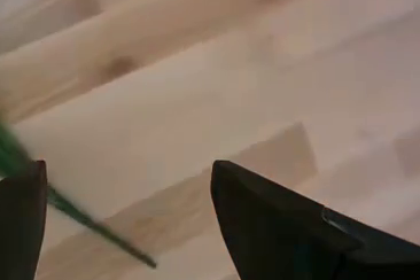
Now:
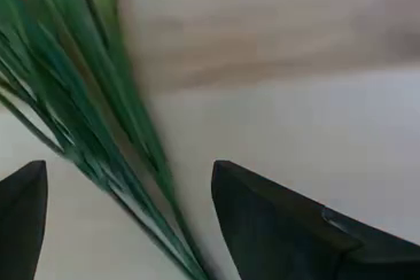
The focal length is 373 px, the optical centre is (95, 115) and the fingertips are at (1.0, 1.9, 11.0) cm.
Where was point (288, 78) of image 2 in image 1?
[61, 102]
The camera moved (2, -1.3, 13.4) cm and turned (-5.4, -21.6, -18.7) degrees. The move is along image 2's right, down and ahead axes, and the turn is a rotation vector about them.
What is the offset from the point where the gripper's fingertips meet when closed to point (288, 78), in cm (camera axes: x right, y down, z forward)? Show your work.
Match in image 1: (61, 102)
Lens distortion: small
With the camera's turn undone = (61, 102) rotated by (5.4, 21.6, 18.7) degrees = (215, 79)
Disparity in x = 215 - 288 = -73 px
Pixels from centre = 215 - 95 = 120 px
Depth = (focal length * move right - pixels from centre * move ahead) / disparity = (373 * 2 - 120 * 13.4) / (-73) = (746 - 1608) / (-73) = -862 / (-73) = 11.8 cm
Right of the camera = (x - centre x) * depth / focal length = (288 - 95) * 11.8 / 373 = 6.1 cm
Down from the camera = (y - centre y) * depth / focal length = (78 - 115) * 11.8 / 373 = -1.2 cm
Offset = (right, down, depth) - fingertips = (6.1, -1.2, 11.8) - (1.0, 1.9, 11.0) = (5.1, -3.1, 0.8) cm
Would the fingertips close on that exact spot? no
